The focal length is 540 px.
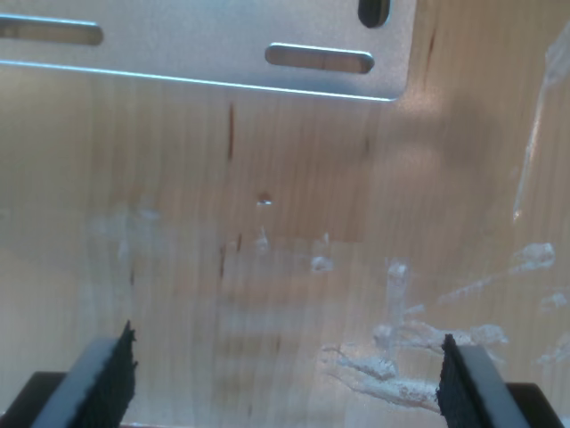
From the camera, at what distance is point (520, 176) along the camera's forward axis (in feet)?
0.545

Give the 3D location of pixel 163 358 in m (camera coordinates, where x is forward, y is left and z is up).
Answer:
(0.171, 0.040, -0.046)

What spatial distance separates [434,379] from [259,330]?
0.194 feet

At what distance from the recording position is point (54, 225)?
6.40 inches

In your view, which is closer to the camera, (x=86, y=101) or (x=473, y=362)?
(x=473, y=362)

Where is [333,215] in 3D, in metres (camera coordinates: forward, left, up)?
(0.165, -0.013, -0.001)

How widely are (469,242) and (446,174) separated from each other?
23mm

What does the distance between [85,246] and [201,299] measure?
3.8 cm

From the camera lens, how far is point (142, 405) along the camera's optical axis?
0.174 m

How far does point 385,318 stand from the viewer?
17.2cm

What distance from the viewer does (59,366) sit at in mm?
170

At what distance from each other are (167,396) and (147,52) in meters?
0.105

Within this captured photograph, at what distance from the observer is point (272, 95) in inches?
6.21

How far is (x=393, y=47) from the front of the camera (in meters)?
0.153

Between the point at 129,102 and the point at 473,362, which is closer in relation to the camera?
the point at 473,362

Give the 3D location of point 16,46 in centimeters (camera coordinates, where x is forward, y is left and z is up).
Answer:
(14.9, 7.5, 4.5)

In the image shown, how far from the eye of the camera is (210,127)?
15.9 centimetres

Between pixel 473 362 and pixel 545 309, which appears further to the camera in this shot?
pixel 545 309

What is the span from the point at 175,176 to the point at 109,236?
0.089ft

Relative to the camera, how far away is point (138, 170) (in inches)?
6.31

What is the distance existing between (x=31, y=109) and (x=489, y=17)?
13.4 centimetres
